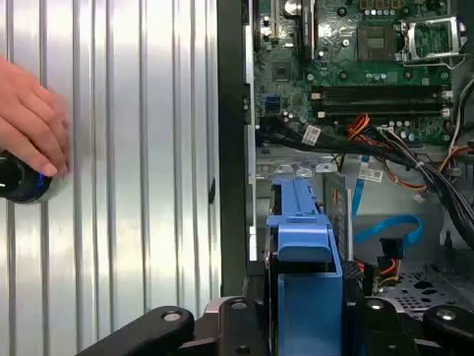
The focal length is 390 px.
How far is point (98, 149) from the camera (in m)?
0.465
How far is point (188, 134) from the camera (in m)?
0.465
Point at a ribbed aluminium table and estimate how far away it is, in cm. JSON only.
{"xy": [139, 134], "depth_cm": 46.5}
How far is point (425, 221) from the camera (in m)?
0.467
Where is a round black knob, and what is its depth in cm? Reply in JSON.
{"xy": [11, 180], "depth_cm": 40.7}
